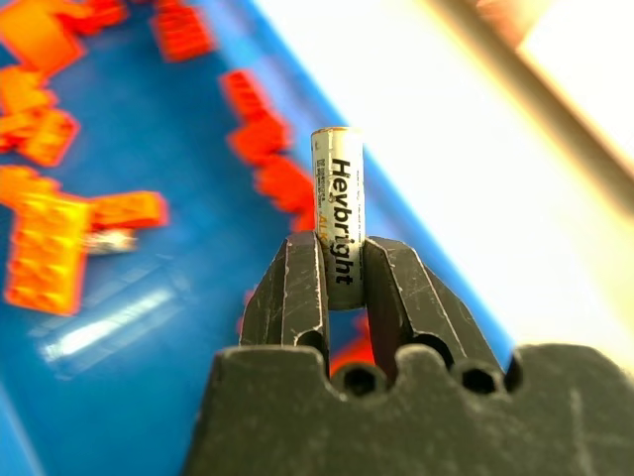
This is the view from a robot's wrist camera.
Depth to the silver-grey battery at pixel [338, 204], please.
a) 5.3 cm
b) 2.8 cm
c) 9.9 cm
c
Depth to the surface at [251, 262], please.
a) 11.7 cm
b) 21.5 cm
b
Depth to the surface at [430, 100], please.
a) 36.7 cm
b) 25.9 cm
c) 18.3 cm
b
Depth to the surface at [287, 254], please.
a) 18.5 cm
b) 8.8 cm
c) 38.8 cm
b
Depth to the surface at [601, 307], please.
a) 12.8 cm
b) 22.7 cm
b
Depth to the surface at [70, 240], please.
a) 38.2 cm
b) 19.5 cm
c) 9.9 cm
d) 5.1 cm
b
